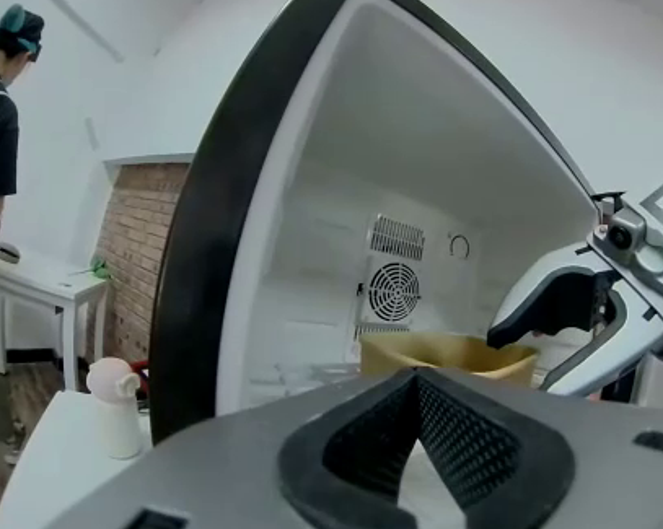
Range to point (601, 235)? (in centimetres) A rough figure will do. Just the number.
11

Camera-to-point (421, 137) range? (in centimetres) A rough figure will do. Just the number.
19

Which is closer: point (474, 244), point (245, 384)?
point (245, 384)

Say the depth of point (579, 393). (in centimetres) A rough figure will do. Just the number.
8

Compare the depth of point (481, 284) and point (338, 222); which is closer to the camera?
point (338, 222)

What distance separates point (474, 244) from point (338, 222)? (in centimetres) A rough figure will do. Just the number.
25

